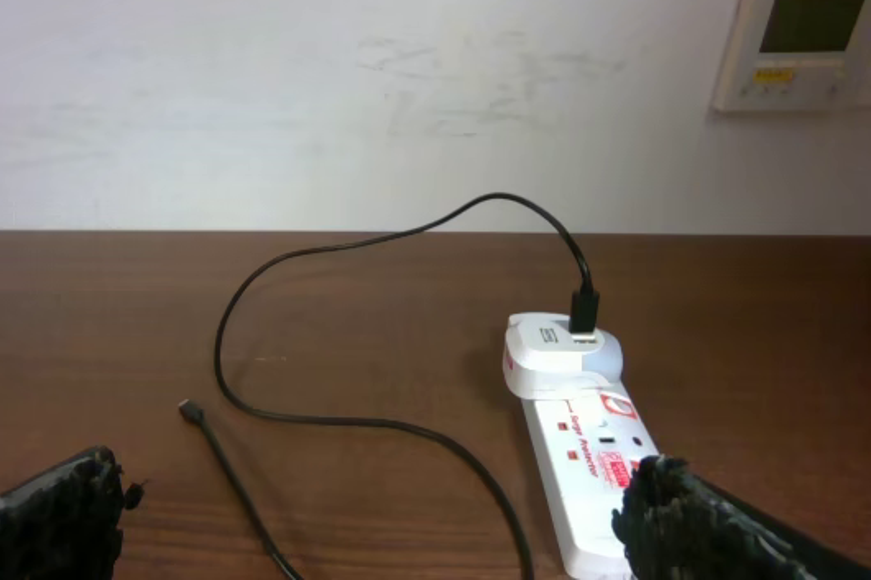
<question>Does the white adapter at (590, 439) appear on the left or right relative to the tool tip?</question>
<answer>right</answer>
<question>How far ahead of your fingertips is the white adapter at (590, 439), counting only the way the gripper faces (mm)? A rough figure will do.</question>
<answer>165mm</answer>
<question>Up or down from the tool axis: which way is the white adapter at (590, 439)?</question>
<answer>down</answer>
